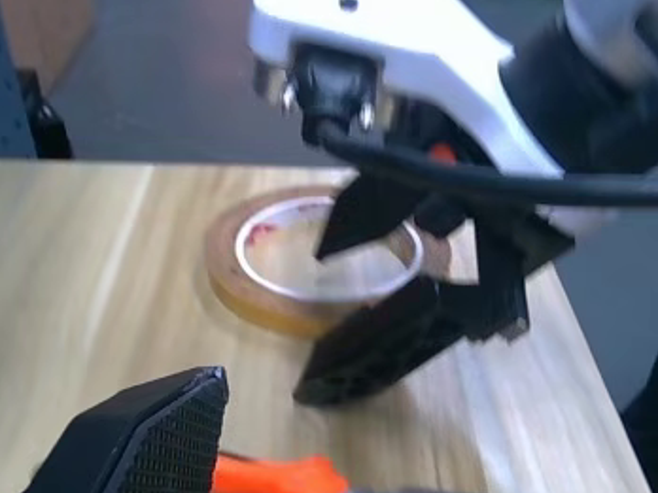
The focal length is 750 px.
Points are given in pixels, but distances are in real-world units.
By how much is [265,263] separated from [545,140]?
159 millimetres

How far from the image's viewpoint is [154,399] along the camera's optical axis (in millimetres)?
85

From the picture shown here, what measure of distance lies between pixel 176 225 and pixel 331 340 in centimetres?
13.7

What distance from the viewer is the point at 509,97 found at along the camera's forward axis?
189 mm

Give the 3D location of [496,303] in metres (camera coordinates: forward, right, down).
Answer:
(0.214, 0.049, 0.017)

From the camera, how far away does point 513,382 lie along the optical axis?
0.269 metres

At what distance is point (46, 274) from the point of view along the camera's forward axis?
326 mm

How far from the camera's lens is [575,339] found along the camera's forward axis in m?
0.290

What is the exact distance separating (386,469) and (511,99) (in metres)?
0.122

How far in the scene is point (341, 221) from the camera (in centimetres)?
30.3

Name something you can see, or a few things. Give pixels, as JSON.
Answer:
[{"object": "tape", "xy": [311, 252]}]

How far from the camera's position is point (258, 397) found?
262 millimetres

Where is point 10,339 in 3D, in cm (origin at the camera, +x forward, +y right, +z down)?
(29.1, -11.8, 3.5)

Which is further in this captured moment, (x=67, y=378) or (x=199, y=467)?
(x=67, y=378)

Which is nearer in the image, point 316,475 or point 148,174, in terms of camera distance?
point 316,475

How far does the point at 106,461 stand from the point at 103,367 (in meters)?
0.216

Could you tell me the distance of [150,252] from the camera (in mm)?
340

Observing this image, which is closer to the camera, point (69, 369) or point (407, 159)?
point (407, 159)
